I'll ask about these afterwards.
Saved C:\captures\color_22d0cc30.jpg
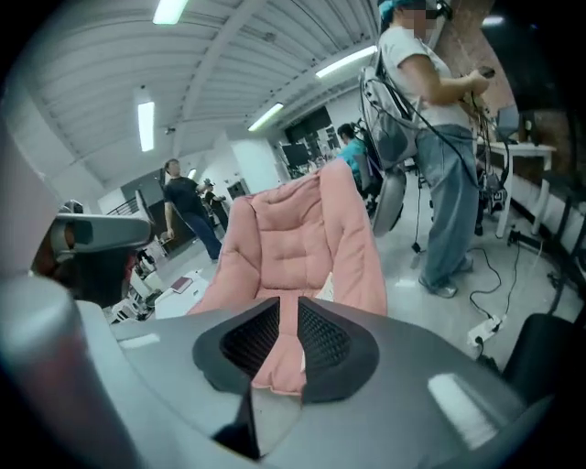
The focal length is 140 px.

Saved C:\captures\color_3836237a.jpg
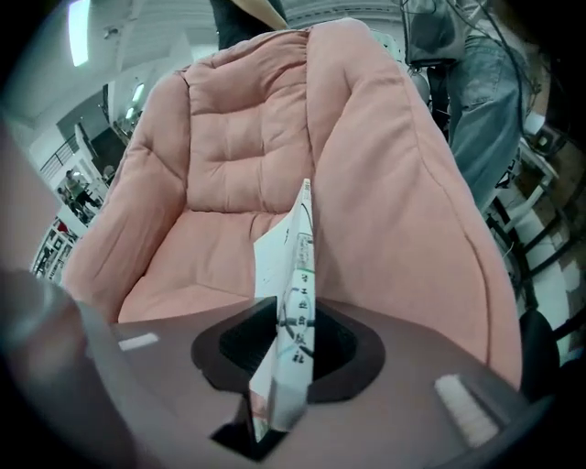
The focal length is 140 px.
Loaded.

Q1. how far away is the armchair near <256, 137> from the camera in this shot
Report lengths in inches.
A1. 11.1

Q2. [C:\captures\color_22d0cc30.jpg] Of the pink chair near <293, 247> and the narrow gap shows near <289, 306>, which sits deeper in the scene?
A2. pink chair

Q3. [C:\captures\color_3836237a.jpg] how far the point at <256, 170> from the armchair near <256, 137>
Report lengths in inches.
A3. 3.1

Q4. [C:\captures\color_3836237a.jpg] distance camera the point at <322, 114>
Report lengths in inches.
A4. 7.8

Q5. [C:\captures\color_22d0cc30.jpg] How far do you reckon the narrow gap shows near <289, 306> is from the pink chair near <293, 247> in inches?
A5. 9.7

